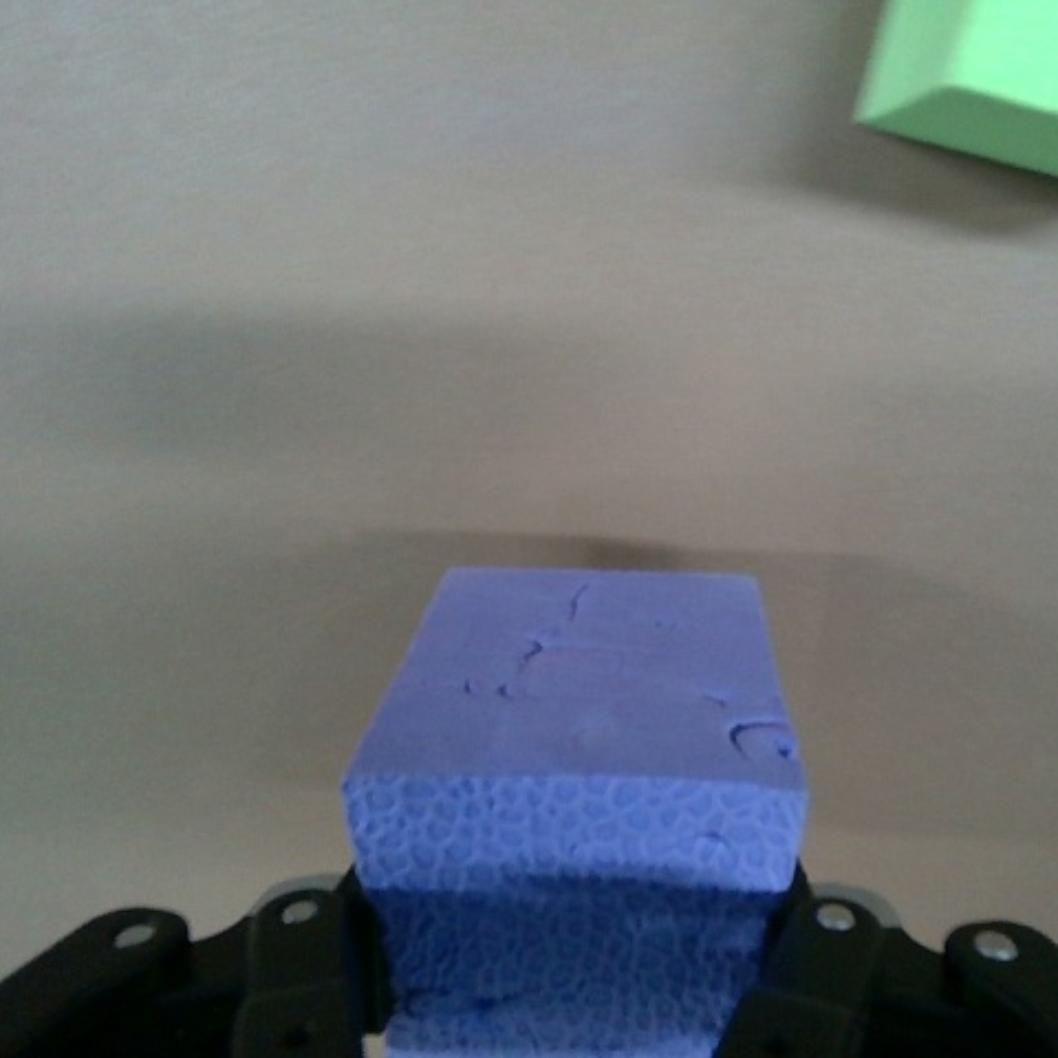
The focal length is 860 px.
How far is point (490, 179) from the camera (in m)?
0.177
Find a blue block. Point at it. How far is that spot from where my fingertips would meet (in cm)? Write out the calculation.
Where the fingertips would meet: pixel (590, 861), depth ≈ 16.4 cm
Blue block: pixel (576, 794), depth ≈ 10.7 cm
Forward = object depth − fingertip depth = 10.7 − 16.4 = -5.7 cm
Right of the fingertips ≈ 0.2 cm
Down from the fingertips ≈ -3.0 cm
Total distance = √(forward² + right² + down²) = √((-5.7)² + 0.2² + (-3.0)²) = 6.4 cm
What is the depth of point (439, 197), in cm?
17.9
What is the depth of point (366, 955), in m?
0.119
